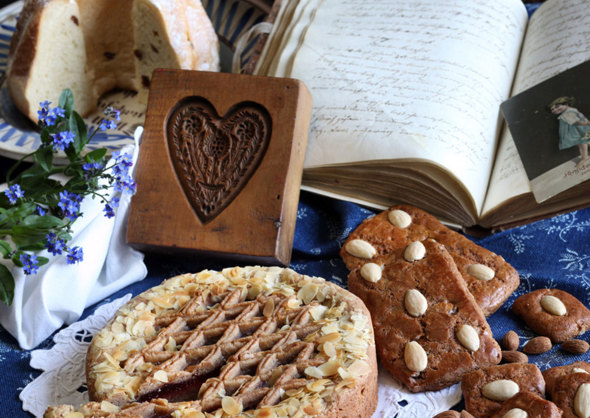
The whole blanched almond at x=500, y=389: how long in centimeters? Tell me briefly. It measures roughly 2.3 cm.
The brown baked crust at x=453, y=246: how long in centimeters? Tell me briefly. It measures roughly 12.5 cm.
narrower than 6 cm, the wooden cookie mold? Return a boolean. False
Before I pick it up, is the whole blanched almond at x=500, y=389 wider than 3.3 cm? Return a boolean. False
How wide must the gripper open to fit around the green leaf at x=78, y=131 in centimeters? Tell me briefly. 1.1 cm wide.
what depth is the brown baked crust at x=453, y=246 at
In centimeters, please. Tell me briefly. 62.8 cm, roughly.
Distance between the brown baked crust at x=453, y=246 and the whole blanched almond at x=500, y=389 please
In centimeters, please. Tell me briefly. I'd say 13.7 cm.
